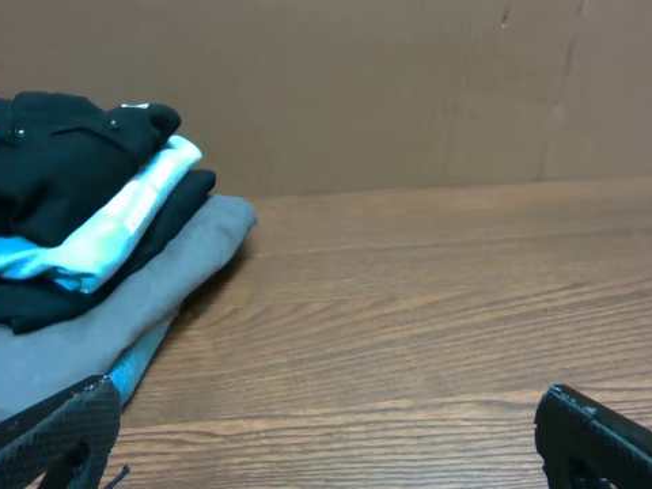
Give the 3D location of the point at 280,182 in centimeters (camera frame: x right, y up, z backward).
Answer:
(-6.3, 8.5, -61.1)

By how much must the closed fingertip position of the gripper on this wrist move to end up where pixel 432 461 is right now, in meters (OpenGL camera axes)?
(0.064, -0.098, -0.170)

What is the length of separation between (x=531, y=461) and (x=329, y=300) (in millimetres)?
205

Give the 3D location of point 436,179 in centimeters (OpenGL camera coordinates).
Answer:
(15.9, 9.2, -63.0)

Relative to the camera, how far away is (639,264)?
0.447 metres

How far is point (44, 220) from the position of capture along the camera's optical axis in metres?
0.296

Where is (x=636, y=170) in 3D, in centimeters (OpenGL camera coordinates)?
(46.7, 11.1, -65.2)

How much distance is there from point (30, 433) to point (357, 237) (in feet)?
1.483

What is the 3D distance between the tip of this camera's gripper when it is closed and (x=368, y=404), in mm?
224

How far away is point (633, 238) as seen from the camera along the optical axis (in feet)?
1.612

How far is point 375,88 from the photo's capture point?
557 mm

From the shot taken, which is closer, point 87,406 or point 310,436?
point 87,406

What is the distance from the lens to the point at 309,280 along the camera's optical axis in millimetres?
436

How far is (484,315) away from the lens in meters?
0.382

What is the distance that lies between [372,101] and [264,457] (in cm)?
44.2

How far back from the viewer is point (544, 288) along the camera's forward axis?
41.4 centimetres

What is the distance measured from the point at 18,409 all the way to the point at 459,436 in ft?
0.861

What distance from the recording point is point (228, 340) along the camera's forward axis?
363mm

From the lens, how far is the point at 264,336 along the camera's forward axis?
367 mm

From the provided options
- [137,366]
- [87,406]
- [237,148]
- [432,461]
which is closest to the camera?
[87,406]

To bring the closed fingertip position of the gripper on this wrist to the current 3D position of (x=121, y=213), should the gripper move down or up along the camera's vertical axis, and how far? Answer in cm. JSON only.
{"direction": "up", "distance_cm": 5.7}

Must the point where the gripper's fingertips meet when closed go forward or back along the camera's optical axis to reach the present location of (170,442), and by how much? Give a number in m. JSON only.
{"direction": "forward", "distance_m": 0.187}

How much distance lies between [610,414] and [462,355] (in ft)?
0.914

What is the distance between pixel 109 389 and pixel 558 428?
0.303ft

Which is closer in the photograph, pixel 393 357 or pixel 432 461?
pixel 432 461

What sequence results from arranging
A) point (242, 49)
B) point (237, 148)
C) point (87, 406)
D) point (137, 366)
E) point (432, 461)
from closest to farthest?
point (87, 406), point (432, 461), point (137, 366), point (242, 49), point (237, 148)
